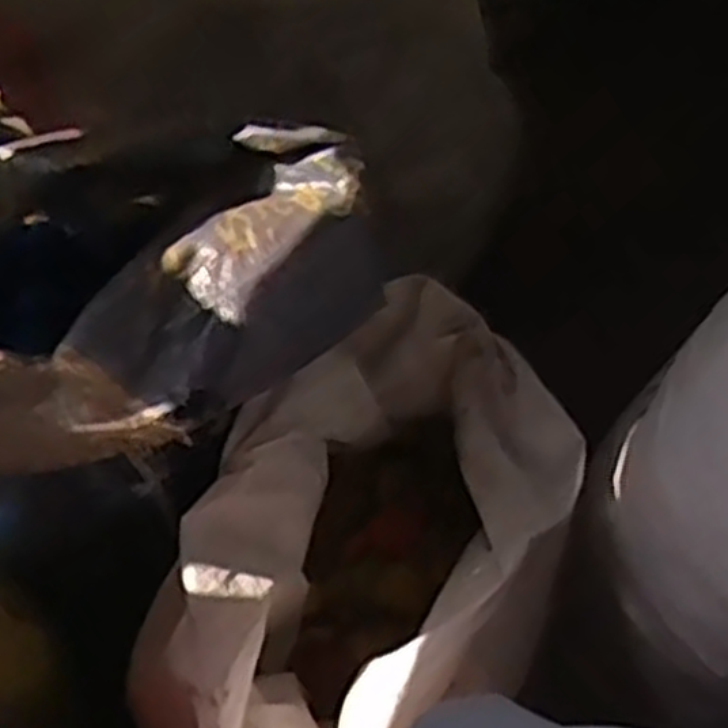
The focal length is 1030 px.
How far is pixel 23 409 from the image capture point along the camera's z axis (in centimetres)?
55.6

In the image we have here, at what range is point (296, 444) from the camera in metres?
0.680

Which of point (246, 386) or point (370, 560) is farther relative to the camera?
point (370, 560)

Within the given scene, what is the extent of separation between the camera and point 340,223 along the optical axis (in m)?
0.591

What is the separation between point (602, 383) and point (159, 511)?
3.587 ft

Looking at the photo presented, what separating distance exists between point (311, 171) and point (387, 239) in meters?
0.263

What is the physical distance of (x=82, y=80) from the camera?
74.3 cm

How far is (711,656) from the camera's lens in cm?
59.9

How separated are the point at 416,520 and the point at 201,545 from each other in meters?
0.221

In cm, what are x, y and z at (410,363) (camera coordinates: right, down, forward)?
(3.3, 0.0, 72.8)

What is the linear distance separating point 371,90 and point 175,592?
0.404 meters

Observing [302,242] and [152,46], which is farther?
[152,46]

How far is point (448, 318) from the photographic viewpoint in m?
0.733

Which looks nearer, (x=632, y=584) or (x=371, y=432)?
(x=632, y=584)

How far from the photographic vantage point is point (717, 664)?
601mm

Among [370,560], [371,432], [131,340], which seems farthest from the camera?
[370,560]

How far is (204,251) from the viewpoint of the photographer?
581 mm

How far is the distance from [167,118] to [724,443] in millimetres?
467

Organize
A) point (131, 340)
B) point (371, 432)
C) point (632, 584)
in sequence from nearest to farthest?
point (131, 340), point (632, 584), point (371, 432)

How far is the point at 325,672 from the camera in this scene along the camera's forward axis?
2.509 ft

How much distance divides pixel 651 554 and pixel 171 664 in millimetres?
294

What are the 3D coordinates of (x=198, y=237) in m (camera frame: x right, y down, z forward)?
(-0.093, -0.072, 0.592)

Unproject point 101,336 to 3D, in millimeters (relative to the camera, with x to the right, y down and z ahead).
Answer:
(-145, -15, 574)
